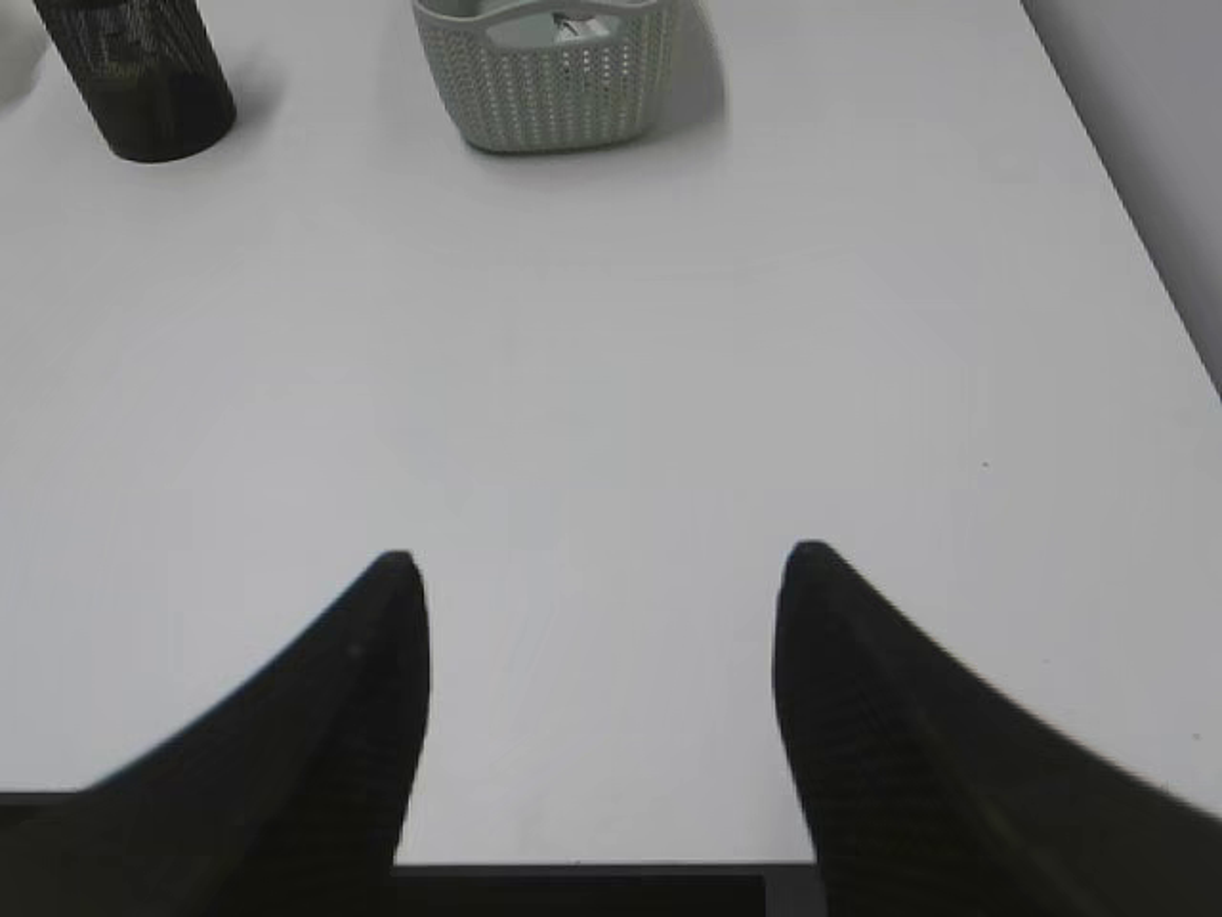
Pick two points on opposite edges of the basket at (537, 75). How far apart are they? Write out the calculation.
Physical span ≈ 12.7 cm
Opposite edges: (434, 76), (669, 76)
Span in the image = 669 - 434 = 235 px
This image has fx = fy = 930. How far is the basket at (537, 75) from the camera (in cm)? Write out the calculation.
Depth = focal length · physical span / span in the image = 930 · 12.7 / 235 = 50.3 cm
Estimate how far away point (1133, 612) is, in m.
0.35
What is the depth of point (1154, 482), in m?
0.39
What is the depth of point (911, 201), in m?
0.50
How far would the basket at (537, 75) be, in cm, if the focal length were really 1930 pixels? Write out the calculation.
Depth = focal length · physical span / span in the image = 1930 · 12.7 / 235 = 104.3 cm
